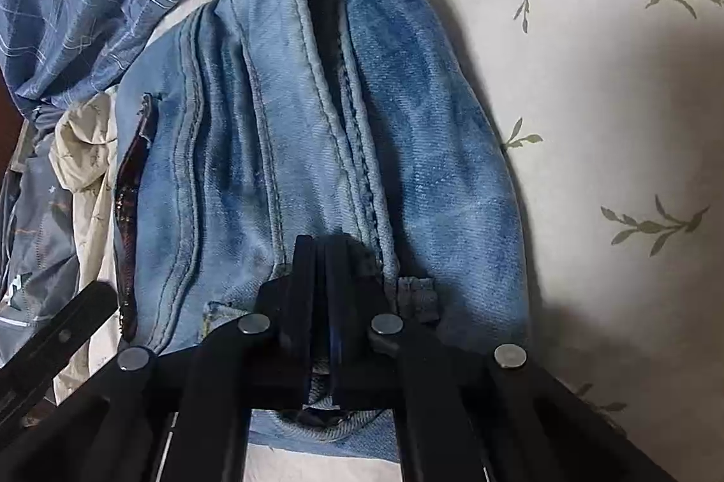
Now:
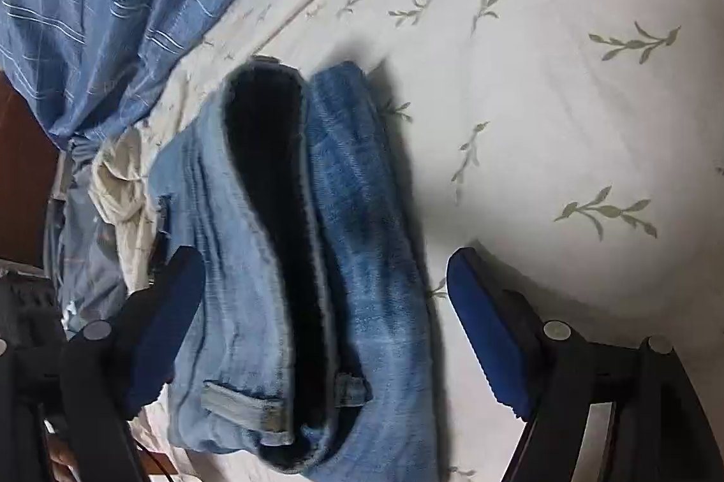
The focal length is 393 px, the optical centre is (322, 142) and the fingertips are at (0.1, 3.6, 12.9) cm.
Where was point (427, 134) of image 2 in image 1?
out of view
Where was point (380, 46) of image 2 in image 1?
out of view
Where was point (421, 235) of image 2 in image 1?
[482, 90]
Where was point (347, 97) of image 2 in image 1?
out of view
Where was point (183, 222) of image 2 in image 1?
[178, 125]
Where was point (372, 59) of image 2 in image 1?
out of view
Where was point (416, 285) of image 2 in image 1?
[489, 135]
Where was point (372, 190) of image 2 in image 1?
[428, 33]
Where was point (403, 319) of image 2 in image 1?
[484, 173]
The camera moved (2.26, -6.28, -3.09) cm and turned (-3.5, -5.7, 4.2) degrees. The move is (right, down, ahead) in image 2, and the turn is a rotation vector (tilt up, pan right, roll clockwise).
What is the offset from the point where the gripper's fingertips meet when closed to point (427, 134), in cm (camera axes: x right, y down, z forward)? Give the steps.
Match in image 1: out of view, so can't triangulate
Depth by eye ~ 14.2 cm
Right of the camera = (x - centre x) * depth / focal length = (427 - 322) * 14.2 / 393 = 3.8 cm
Down from the camera = (y - centre y) * depth / focal length = (134 - 142) * 14.2 / 393 = -0.3 cm
Offset = (right, down, depth) - fingertips = (3.8, -0.3, 14.2) - (0.1, 3.6, 12.9) = (3.7, -3.9, 1.3) cm
Would the fingertips close on that exact spot? no
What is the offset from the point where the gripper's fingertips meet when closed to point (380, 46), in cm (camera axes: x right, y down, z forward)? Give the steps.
Match in image 1: out of view, so can't triangulate
Depth by eye ~ 17.7 cm
Right of the camera ~ 2.7 cm
Down from the camera ~ -4.5 cm
Offset = (right, down, depth) - fingertips = (2.7, -4.5, 17.7) - (0.1, 3.6, 12.9) = (2.6, -8.1, 4.8) cm
Would the fingertips close on that exact spot? no
